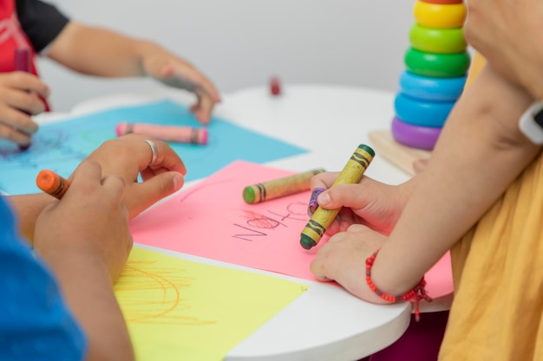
Q1. Looking at the picture, what's the actual width of the pink crayon @ <165, 132> in centimeters? Return JSON.
A1. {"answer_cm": 1.6}

Q2. What size is the red beaded bracelet @ <404, 297> along its longest edge in centimeters? Return JSON.
A2. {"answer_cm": 5.7}

Q3. Which is nearer to the camera, would you say: the pink crayon @ <165, 132> or the yellow crayon @ <343, 178>? Return JSON.
A3. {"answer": "yellow crayon"}

Q4. What length does the yellow crayon @ <343, 178> have in centimeters? Return JSON.
A4. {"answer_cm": 10.2}

Q5. Which one's longer overall, the green ring @ <436, 63> or the pink crayon @ <165, 132>? Return JSON.
A5. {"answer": "pink crayon"}

